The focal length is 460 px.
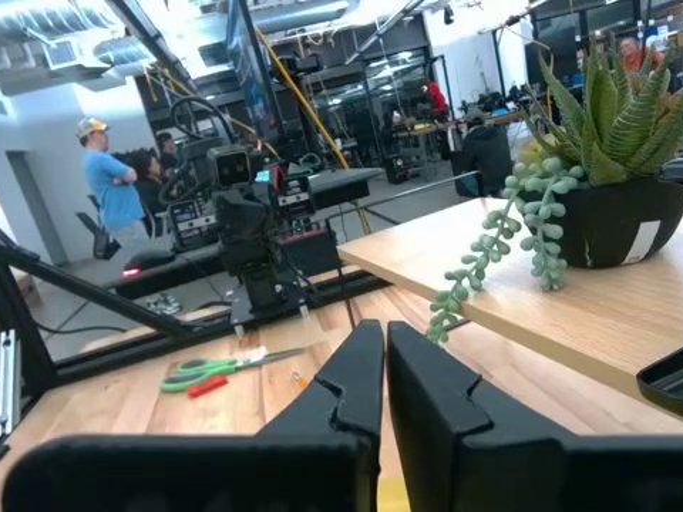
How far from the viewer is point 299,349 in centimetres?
63.7

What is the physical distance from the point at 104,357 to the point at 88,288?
124 mm

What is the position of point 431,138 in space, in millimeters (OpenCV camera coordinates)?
(1114, -1446, 5666)

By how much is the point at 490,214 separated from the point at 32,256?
2.178ft

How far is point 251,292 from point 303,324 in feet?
0.35

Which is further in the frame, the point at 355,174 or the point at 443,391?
the point at 355,174

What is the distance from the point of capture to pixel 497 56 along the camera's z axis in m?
5.25

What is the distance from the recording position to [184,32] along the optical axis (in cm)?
485.3

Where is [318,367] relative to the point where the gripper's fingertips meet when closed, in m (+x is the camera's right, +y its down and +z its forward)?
(-0.040, 0.120, 0.465)

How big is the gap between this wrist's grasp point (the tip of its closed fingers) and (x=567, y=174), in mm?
209

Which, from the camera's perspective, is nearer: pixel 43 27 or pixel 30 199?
pixel 43 27

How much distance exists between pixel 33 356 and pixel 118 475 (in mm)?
805

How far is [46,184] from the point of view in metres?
4.95

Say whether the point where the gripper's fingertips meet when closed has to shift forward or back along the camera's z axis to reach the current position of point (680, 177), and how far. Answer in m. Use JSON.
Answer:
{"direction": "forward", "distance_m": 0.042}

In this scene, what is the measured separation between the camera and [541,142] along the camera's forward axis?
0.941ft

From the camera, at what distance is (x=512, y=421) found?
0.06m

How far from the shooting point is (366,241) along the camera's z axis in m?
0.51

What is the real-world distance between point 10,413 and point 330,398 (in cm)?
73.2

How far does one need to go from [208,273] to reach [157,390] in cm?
51.1

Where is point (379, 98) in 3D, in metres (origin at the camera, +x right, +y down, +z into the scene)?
(0.449, -1.869, 5.468)

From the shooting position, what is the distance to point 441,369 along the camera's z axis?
0.08 m

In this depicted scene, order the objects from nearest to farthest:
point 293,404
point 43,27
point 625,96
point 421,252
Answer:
1. point 293,404
2. point 625,96
3. point 421,252
4. point 43,27

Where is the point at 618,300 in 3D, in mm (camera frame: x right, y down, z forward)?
(147, 24, 242)

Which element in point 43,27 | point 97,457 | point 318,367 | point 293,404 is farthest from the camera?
point 43,27

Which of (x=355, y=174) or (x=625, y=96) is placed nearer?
(x=625, y=96)

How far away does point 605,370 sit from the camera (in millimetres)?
195

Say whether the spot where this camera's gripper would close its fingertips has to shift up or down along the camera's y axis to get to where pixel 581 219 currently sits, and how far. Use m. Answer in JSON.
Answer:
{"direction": "up", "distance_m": 0.040}
